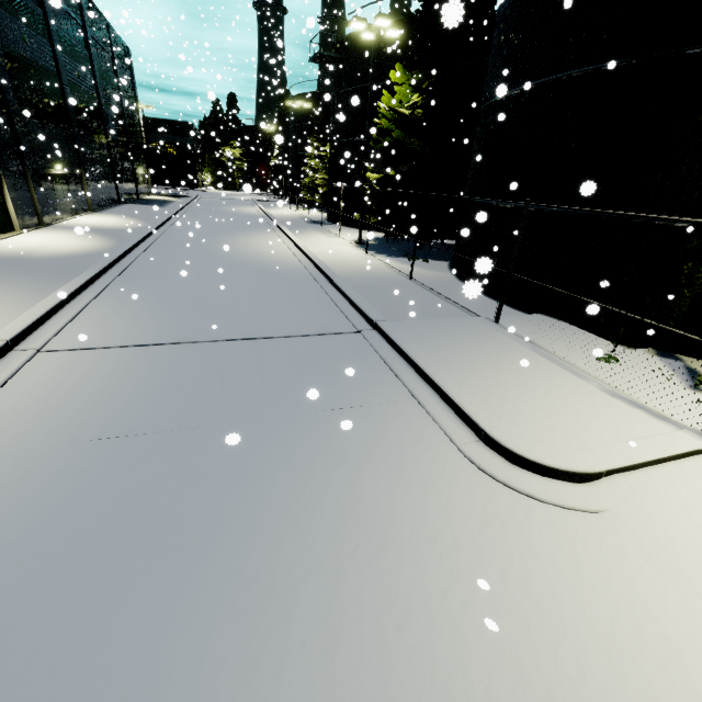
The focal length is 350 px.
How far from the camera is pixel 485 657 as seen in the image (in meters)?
2.79

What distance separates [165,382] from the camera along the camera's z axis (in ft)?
20.0

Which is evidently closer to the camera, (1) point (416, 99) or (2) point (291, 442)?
(2) point (291, 442)

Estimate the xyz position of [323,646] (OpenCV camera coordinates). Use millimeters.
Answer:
(-222, 2344, 2783)

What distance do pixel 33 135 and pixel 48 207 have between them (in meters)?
3.58

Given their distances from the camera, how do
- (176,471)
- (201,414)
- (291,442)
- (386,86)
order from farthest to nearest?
(386,86) > (201,414) > (291,442) > (176,471)

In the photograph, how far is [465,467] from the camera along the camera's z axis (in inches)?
185

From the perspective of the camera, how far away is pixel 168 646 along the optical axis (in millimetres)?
2713

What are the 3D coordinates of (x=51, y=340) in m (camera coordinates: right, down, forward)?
(-6.17, -0.21, 7.22)

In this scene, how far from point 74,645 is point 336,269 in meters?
13.9

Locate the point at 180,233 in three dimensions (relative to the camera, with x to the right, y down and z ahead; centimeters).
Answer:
(-1001, -692, 2059)

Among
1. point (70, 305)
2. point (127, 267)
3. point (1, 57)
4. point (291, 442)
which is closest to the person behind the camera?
point (291, 442)

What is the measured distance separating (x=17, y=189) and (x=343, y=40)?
22.1 metres

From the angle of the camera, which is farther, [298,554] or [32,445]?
[32,445]

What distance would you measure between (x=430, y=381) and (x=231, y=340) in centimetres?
445

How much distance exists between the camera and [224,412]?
5414mm

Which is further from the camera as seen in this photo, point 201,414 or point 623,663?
point 201,414

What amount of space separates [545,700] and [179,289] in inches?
458

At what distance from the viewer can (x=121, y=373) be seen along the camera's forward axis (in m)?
6.26

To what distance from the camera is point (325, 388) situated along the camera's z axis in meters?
6.24

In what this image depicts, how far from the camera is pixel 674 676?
2768 mm

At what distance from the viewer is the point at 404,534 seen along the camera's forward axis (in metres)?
3.72

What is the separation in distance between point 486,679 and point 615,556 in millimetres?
2032
